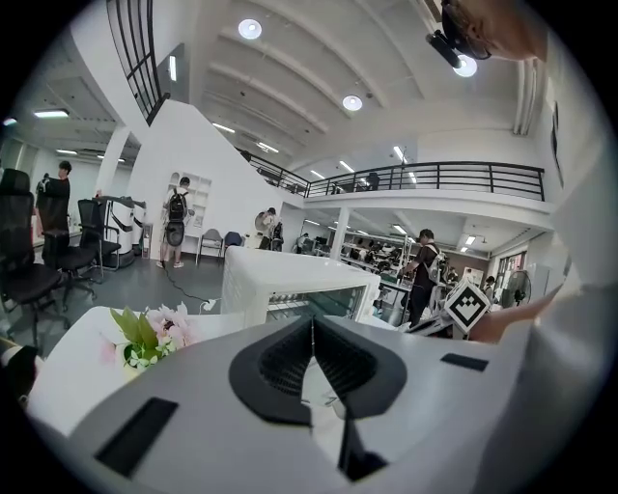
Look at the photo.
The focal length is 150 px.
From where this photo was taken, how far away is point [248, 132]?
5.71 meters
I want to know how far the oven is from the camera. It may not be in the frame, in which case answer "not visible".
0.22 meters
